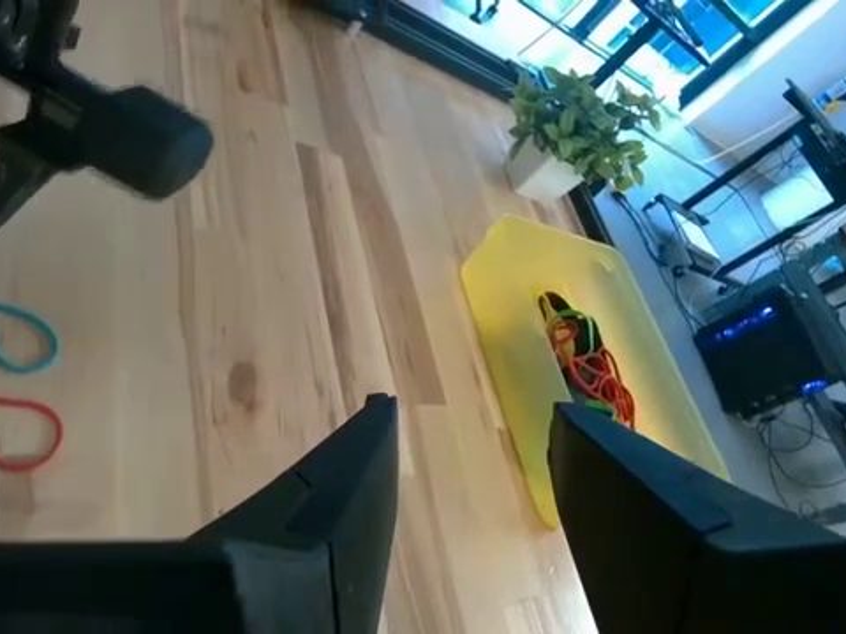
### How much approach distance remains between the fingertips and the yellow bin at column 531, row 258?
It's 42.3 cm.

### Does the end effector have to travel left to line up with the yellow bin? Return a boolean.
False

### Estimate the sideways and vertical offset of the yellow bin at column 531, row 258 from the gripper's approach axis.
Move 8.3 cm right and 7.9 cm down.

